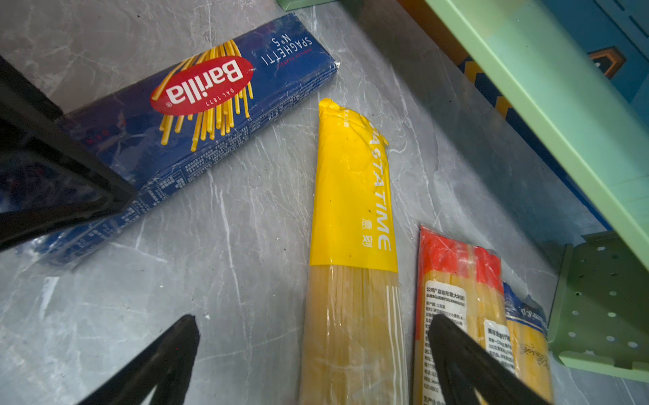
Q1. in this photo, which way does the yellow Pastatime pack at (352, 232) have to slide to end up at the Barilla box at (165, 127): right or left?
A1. left

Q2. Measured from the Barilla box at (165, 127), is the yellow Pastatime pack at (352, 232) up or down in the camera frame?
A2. down

